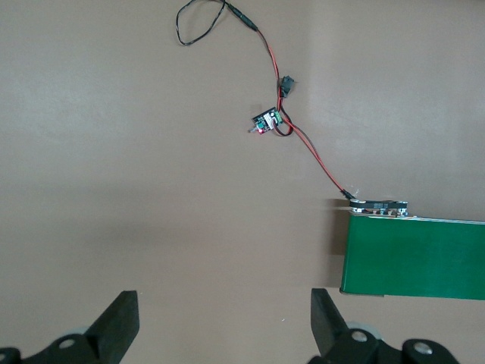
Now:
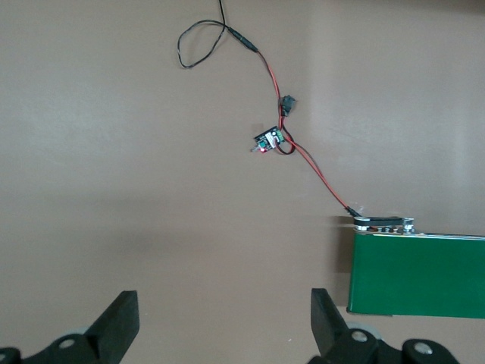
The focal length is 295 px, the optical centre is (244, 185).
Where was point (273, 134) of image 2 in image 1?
[271, 115]
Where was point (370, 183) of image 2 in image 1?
[367, 167]
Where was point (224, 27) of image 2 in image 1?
[224, 4]
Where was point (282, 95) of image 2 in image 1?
[281, 75]
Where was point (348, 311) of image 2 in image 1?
[341, 291]
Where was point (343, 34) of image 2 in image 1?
[344, 15]
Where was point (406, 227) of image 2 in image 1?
[400, 210]
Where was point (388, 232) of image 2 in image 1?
[382, 214]
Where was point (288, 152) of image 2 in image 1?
[286, 133]
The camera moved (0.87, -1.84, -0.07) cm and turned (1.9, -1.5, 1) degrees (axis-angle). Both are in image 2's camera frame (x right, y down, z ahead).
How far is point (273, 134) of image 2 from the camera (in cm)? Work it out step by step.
In image 1: (271, 115)
Lens distortion: small
Corrected for the turn = (271, 115) rotated by (-1.9, 1.5, -1) degrees = (277, 125)
Shift in y = 125 - 134 = -9 px, too small to triangulate
Depth by eye: about 56.2 cm
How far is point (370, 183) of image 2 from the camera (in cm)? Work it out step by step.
In image 1: (367, 167)
Lens distortion: small
Corrected for the turn = (367, 167) rotated by (-1.9, 1.5, -1) degrees = (376, 174)
Shift in y = 174 - 183 = -9 px, too small to triangulate
Depth by eye: about 58.4 cm
